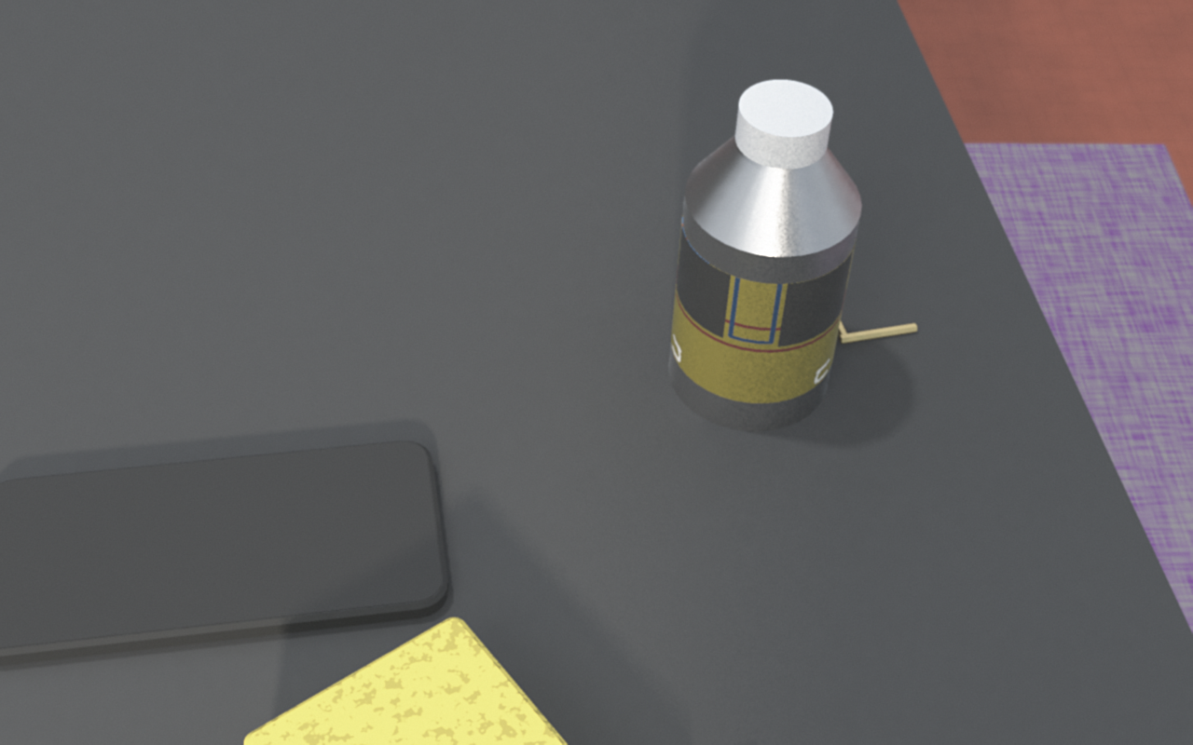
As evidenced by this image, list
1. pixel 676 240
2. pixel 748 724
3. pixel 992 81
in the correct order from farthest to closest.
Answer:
pixel 992 81
pixel 676 240
pixel 748 724

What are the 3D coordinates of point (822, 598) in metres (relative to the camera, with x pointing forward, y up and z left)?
(0.548, -0.075, -0.075)

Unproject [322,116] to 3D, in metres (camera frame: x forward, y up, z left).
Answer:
(0.718, 0.111, 0.119)

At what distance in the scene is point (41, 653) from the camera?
516mm

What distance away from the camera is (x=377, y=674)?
47.7 cm

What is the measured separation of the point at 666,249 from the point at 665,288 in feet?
0.08

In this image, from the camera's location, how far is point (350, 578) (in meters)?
0.54

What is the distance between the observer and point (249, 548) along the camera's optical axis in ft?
1.78

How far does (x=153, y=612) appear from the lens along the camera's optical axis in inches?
20.68

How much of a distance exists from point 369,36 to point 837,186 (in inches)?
11.76

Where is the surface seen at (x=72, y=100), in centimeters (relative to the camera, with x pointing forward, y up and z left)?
(72.1, 11.8, 22.8)

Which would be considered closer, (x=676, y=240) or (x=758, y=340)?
(x=758, y=340)

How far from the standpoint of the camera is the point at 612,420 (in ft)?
1.97

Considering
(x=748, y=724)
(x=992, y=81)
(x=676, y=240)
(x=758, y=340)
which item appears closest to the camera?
(x=748, y=724)

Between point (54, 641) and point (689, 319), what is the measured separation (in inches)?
9.20

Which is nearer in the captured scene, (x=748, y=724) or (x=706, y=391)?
(x=748, y=724)

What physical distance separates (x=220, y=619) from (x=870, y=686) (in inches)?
8.12

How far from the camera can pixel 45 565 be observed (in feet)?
1.76

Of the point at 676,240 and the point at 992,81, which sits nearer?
the point at 676,240

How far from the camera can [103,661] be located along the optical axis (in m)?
0.52

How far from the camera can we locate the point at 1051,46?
1.87 meters

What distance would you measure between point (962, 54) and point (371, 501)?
1.43 meters

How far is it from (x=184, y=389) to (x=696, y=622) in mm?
208
